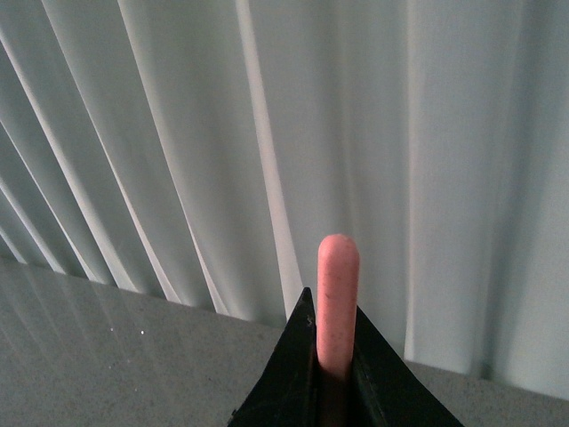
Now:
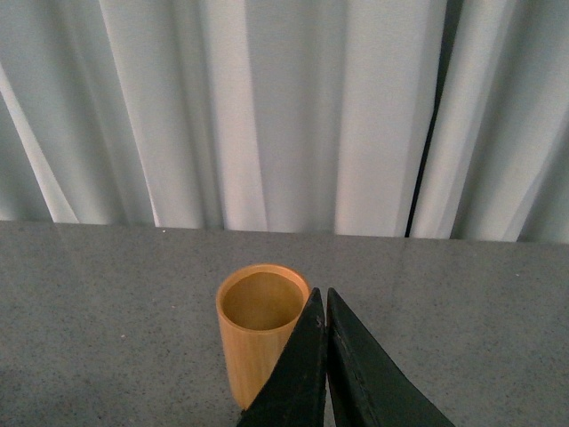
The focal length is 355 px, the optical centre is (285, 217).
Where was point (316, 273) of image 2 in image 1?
out of view
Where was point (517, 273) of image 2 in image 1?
out of view
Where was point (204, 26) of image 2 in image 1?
[547, 141]
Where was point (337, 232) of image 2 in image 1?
out of view
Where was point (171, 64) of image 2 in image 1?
[481, 189]
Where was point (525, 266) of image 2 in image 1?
out of view
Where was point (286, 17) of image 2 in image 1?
out of view
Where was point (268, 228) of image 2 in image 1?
out of view
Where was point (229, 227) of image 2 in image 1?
[514, 378]
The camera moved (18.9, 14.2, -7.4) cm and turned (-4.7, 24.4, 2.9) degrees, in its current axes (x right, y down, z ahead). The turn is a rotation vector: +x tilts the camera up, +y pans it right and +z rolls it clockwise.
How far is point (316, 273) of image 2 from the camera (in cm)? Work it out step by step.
Same point in image 1: out of view, so can't triangulate
Depth by eye ≈ 52.0 cm
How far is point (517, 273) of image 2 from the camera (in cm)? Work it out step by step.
Same point in image 1: out of view, so can't triangulate
Depth by eye ≈ 51.9 cm
